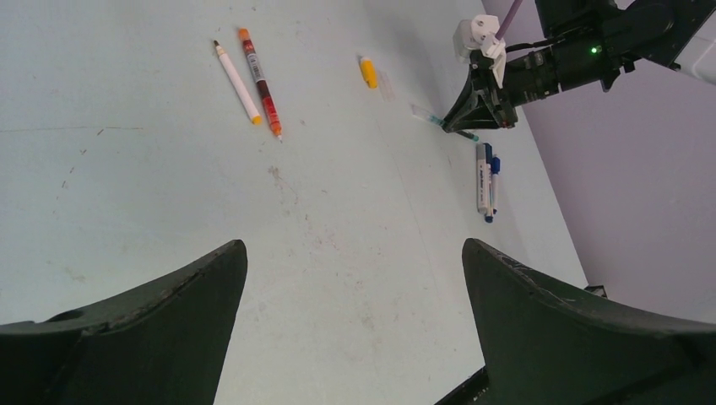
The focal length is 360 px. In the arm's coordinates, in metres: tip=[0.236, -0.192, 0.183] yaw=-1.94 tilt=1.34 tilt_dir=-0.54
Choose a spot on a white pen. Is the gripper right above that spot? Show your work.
White pen: at (240, 86)
Going straight down, the gripper lands at: (218, 298)
Gap right in the image ≈ -0.013 m, after correcting for the viewing angle (in raw pixels, the point is right of the landing spot)
Gap up in the image ≈ 0.193 m
Image right, in the arm's axes = (cos(yaw), sin(yaw)) = (cos(-1.94), sin(-1.94)) = (-0.361, -0.933)
Image up, in the arm's axes = (-sin(yaw), cos(yaw)) = (0.933, -0.361)
Move = gap right * image right + gap up * image up = -0.013 * (-0.361, -0.933) + 0.193 * (0.933, -0.361) = (0.185, -0.058) m
New position = tip + move = (0.236, -0.192) + (0.185, -0.058) = (0.421, -0.250) m
Distance to move = sqrt(0.185^2 + (-0.058)^2) = 0.194 m
Lined up (within 0.02 m)? 0.194 >= 0.02, so no
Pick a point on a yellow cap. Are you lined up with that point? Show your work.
Yellow cap: at (366, 63)
Going straight down, the gripper lands at: (218, 298)
Gap right in the image ≈ 0.135 m
Gap up in the image ≈ 0.304 m
Image right, in the arm's axes = (cos(yaw), sin(yaw)) = (cos(-1.94), sin(-1.94)) = (-0.361, -0.933)
Image up, in the arm's axes = (-sin(yaw), cos(yaw)) = (0.933, -0.361)
Move = gap right * image right + gap up * image up = 0.135 * (-0.361, -0.933) + 0.304 * (0.933, -0.361) = (0.235, -0.236) m
New position = tip + move = (0.236, -0.192) + (0.235, -0.236) = (0.471, -0.428) m
Distance to move = sqrt(0.235^2 + (-0.236)^2) = 0.333 m
Lined up (within 0.02 m)? 0.333 >= 0.02, so no
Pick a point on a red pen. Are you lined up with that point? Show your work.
Red pen: at (245, 37)
Going straight down, the gripper lands at: (218, 298)
Gap right in the image ≈ -0.016 m, after correcting for the viewing angle (in raw pixels, the point is right of the landing spot)
Gap up in the image ≈ 0.253 m
Image right, in the arm's axes = (cos(yaw), sin(yaw)) = (cos(-1.94), sin(-1.94)) = (-0.361, -0.933)
Image up, in the arm's axes = (-sin(yaw), cos(yaw)) = (0.933, -0.361)
Move = gap right * image right + gap up * image up = -0.016 * (-0.361, -0.933) + 0.253 * (0.933, -0.361) = (0.242, -0.076) m
New position = tip + move = (0.236, -0.192) + (0.242, -0.076) = (0.478, -0.268) m
Distance to move = sqrt(0.242^2 + (-0.076)^2) = 0.254 m
Lined up (within 0.02 m)? 0.254 >= 0.02, so no
